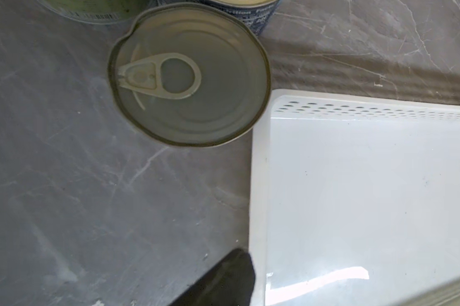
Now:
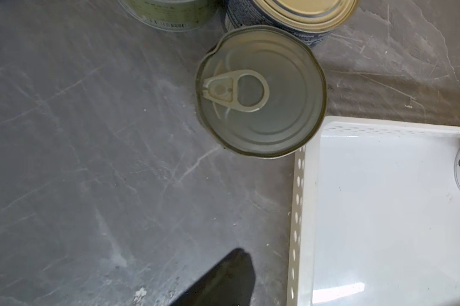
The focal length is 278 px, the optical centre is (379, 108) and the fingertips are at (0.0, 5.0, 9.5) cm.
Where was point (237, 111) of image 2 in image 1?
[164, 99]
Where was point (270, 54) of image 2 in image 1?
[199, 34]
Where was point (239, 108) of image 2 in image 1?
[166, 95]
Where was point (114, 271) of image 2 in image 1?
[63, 287]
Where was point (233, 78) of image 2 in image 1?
[154, 63]
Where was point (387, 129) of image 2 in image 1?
[349, 106]
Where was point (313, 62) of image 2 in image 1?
[251, 40]
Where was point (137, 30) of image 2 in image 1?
[59, 25]
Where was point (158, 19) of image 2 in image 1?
[78, 10]
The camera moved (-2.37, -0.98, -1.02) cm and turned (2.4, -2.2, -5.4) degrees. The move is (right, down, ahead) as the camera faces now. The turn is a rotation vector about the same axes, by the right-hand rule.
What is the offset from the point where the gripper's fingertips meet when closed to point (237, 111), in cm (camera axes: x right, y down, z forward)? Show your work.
In image 1: (164, 99)
Lens distortion: small
Without the rotation = (164, 99) rotated by (-2.4, 2.2, 5.4) degrees = (182, 92)
Parallax in x = 182 - 237 = -55 px
Pixels from centre = 182 - 379 = -197 px
Depth = (focal length * move right - pixels from centre * move ahead) / parallax = (278 * (-2.37) - (-197) * (-1.02)) / (-55) = (-658.86 - 200.94) / (-55) = -859.8 / (-55) = 15.6 cm
Right of the camera = (x - centre x) * depth / focal length = (237 - 379) * 15.6 / 278 = -8.0 cm
Down from the camera = (y - centre y) * depth / focal length = (111 - 108) * 15.6 / 278 = 0.2 cm
From the fingertips = (right, down, depth) - fingertips = (-8.0, 0.2, 15.6) - (0.0, 5.0, 9.5) = (-8.0, -4.8, 6.1) cm
Between the fingers? no
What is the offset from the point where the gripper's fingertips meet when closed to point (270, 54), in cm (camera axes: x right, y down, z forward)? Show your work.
In image 1: (199, 34)
Lens distortion: small
Without the rotation = (199, 34) rotated by (-2.4, 2.2, 5.4) degrees = (223, 32)
Parallax in x = 223 - 270 = -47 px
Pixels from centre = 223 - 379 = -156 px
Depth = (focal length * move right - pixels from centre * move ahead) / parallax = (278 * (-2.37) - (-156) * (-1.02)) / (-47) = (-658.86 - 159.12) / (-47) = -817.98 / (-47) = 17.4 cm
Right of the camera ~ -6.8 cm
Down from the camera ~ -3.2 cm
From the fingertips = (right, down, depth) - fingertips = (-6.8, -3.2, 17.4) - (0.0, 5.0, 9.5) = (-6.8, -8.2, 7.9) cm
Between the fingers? no
